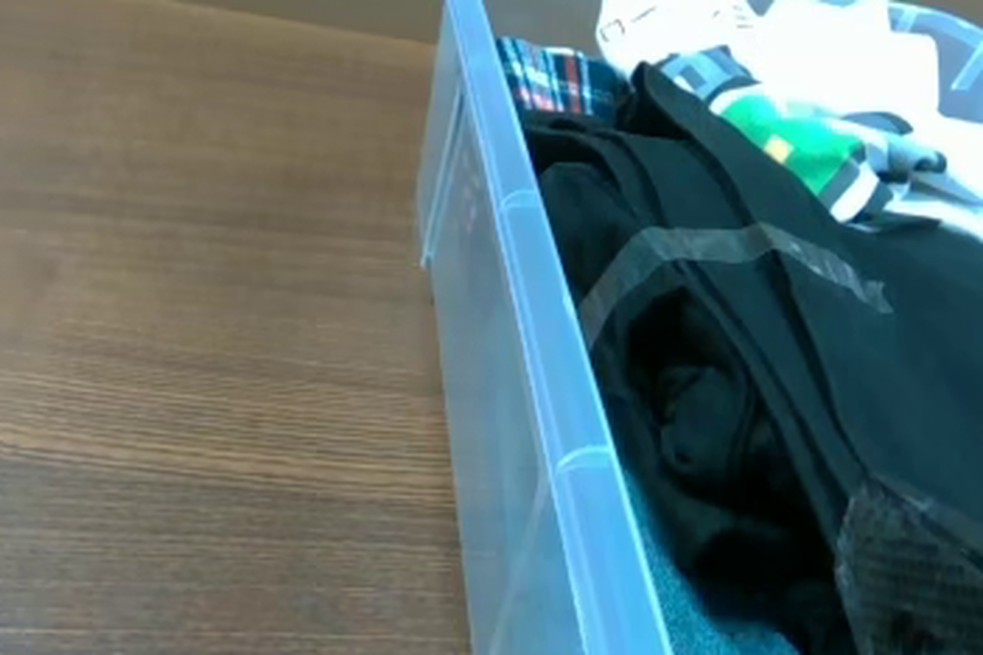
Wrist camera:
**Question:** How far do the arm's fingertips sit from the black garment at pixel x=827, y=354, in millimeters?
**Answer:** Approximately 137 millimeters

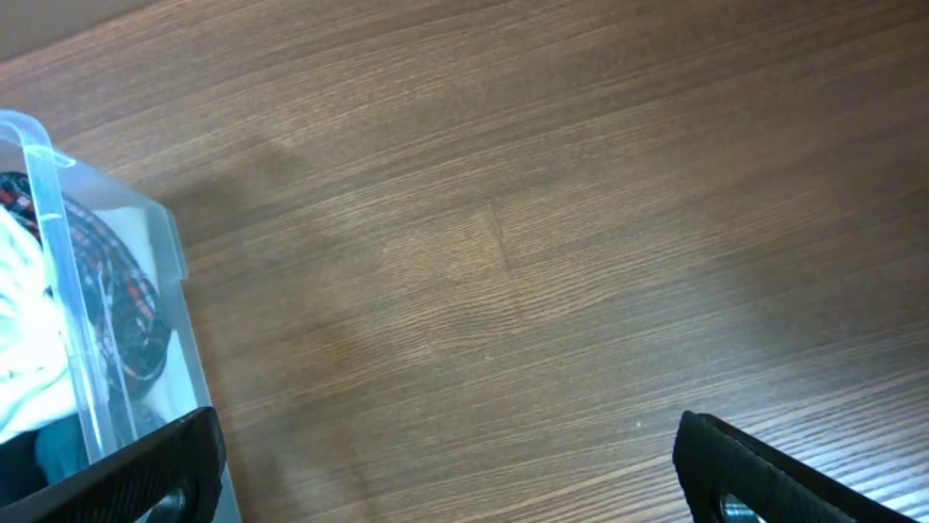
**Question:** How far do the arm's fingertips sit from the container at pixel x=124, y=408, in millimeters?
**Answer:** Approximately 278 millimeters

